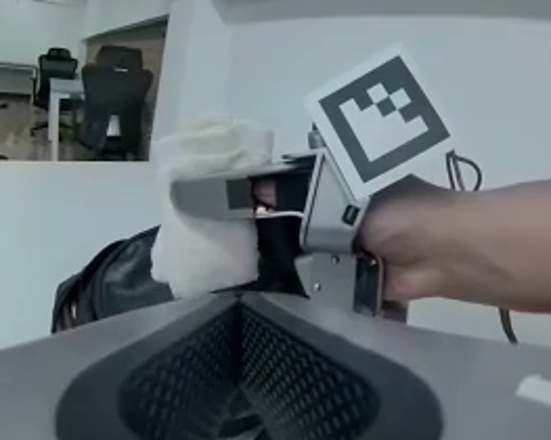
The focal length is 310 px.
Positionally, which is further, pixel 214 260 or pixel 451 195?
pixel 214 260

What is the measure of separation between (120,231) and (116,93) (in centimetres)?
189.3

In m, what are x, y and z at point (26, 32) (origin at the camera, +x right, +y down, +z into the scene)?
(-4.112, -2.912, 3.615)

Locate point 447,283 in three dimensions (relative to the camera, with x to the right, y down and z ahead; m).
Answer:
(0.100, 0.040, 0.182)

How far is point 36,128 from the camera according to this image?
10.264 ft

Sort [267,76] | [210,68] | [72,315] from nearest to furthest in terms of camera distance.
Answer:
[72,315] → [267,76] → [210,68]

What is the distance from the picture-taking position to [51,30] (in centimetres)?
386.0

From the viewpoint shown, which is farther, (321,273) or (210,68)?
(210,68)

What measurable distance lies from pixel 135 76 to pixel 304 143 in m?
1.52

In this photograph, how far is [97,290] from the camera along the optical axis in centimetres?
33.3

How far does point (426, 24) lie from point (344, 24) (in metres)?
0.31

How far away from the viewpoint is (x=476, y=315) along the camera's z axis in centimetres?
50.8

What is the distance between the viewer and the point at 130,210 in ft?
1.91

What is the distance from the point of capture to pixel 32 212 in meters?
0.48

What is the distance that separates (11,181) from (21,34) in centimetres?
547.1

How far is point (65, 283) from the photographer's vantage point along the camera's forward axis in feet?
1.08

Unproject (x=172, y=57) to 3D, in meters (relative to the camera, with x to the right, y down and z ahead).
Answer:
(-0.583, -0.916, 1.572)

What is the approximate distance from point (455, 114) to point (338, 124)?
0.80 metres

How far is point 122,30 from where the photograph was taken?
8.960 ft

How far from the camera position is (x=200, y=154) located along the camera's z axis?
22.5 centimetres

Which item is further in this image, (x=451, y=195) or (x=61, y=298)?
(x=61, y=298)

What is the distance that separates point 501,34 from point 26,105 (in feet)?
20.48

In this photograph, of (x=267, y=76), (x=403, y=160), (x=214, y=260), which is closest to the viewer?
(x=403, y=160)
